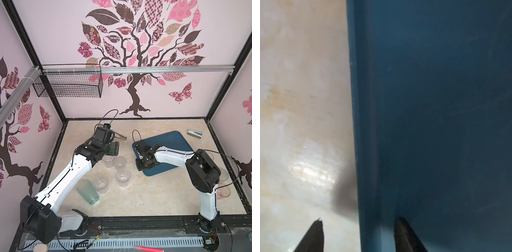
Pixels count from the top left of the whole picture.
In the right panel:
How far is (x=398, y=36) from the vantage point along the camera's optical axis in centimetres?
8.2

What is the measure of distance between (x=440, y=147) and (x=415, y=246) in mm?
43

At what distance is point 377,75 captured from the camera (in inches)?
3.38

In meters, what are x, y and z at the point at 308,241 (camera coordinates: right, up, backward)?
(-0.034, -0.047, -0.073)

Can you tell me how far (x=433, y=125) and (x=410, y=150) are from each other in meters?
0.02

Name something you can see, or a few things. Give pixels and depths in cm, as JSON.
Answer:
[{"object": "tray", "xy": [496, 113], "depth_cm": 8.8}]

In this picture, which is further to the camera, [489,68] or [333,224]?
[333,224]

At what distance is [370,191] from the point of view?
0.10m

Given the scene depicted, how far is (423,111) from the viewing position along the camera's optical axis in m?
0.09

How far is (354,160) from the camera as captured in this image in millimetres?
96

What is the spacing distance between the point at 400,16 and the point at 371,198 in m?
0.09

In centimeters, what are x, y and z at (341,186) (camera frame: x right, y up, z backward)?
(-2.6, -3.3, -10.0)

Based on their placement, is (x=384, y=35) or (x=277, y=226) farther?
(x=277, y=226)

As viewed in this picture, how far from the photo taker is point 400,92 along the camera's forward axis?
0.285ft

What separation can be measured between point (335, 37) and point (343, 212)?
91 millimetres

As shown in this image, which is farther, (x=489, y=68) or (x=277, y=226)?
(x=277, y=226)

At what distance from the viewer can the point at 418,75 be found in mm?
85

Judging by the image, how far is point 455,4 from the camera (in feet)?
0.26
